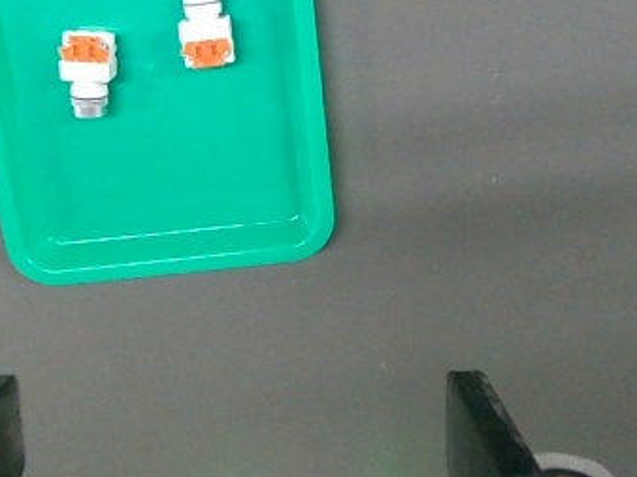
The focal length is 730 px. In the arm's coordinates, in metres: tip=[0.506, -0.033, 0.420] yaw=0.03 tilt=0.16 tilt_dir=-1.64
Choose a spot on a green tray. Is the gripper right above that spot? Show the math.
Green tray: pixel (164, 195)
Where the gripper would land: (276, 95)
Error right in the image ≈ -0.093 m
Error up in the image ≈ -0.080 m
Image right, in the arm's axes = (cos(yaw), sin(yaw)) = (cos(0.03), sin(0.03)) = (1.000, 0.030)
Image up, in the arm's axes = (-sin(yaw), cos(yaw)) = (-0.030, 1.000)
Move = error right × image right + error up × image up = -0.093 × (1.000, 0.030) + (-0.080) × (-0.030, 1.000) = (-0.091, -0.083) m
New position = tip + move = (0.506, -0.033) + (-0.091, -0.083) = (0.415, -0.116) m
Length of the move = √((-0.091)² + (-0.083)²) = 0.123 m
Lined up (within 0.02 m)? 0.123 ≥ 0.02, so no
